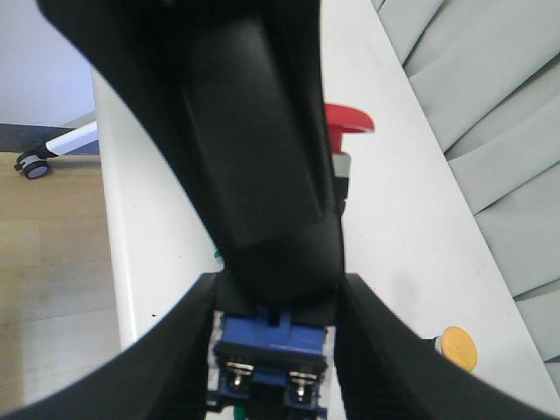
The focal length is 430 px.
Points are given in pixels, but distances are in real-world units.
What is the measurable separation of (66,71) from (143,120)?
1048 mm

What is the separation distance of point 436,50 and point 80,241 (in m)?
0.91

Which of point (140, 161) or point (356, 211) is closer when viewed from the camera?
point (140, 161)

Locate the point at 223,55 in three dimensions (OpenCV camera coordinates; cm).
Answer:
(-1.1, -2.6, 7.6)

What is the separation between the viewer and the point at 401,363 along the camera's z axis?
0.239 ft

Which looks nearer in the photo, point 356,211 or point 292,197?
point 292,197

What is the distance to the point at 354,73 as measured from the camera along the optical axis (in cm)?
63.7

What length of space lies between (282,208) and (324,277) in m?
0.02

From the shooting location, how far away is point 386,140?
0.61 meters

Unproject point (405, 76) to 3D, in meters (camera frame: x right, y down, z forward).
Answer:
(0.200, -0.203, 0.704)

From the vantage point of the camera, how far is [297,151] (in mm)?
84

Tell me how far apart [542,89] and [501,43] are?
3.08 inches

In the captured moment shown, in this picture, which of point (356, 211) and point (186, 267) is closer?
point (186, 267)

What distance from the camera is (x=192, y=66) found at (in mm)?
76

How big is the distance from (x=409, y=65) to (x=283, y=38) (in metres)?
0.70

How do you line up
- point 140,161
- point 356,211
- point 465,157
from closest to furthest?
point 140,161 < point 356,211 < point 465,157

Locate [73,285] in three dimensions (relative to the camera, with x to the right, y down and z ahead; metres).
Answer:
(-0.492, 0.199, 1.012)

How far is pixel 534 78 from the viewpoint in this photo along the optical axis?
52.6 cm

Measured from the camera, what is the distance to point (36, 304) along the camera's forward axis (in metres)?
0.96

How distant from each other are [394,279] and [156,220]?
0.908 ft

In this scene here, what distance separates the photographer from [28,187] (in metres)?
1.08

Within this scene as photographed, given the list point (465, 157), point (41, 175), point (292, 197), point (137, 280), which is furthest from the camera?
point (41, 175)

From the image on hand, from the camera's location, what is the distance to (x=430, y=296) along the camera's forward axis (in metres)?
0.51
